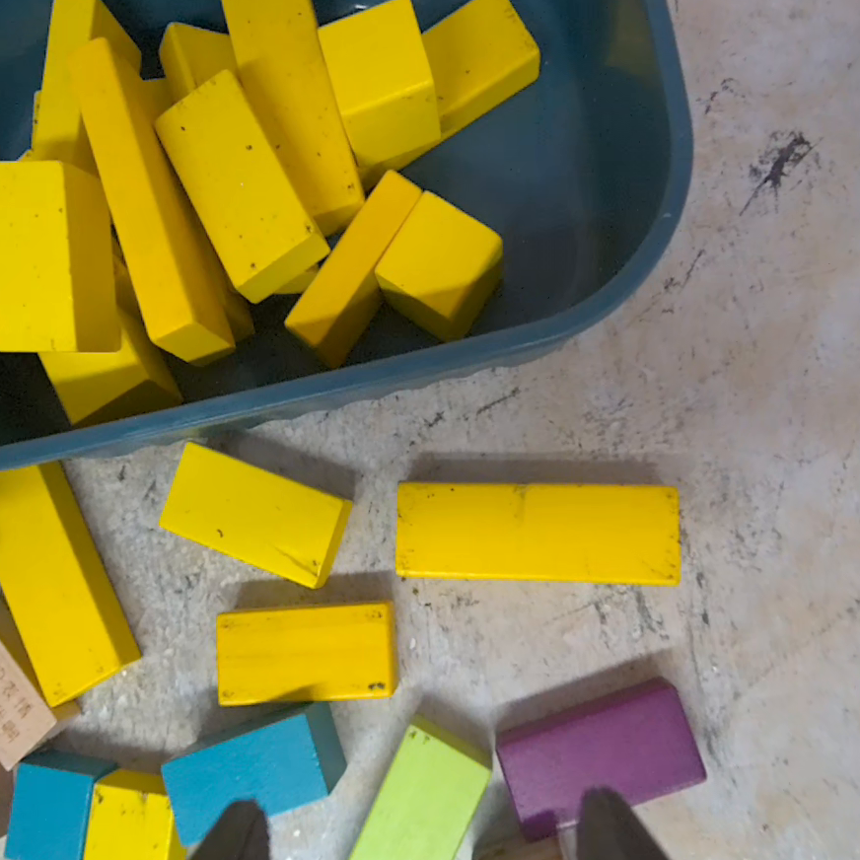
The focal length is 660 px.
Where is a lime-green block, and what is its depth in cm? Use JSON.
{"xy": [411, 837], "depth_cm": 21.0}
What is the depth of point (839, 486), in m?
0.220
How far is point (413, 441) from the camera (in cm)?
23.8
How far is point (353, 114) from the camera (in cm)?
20.3
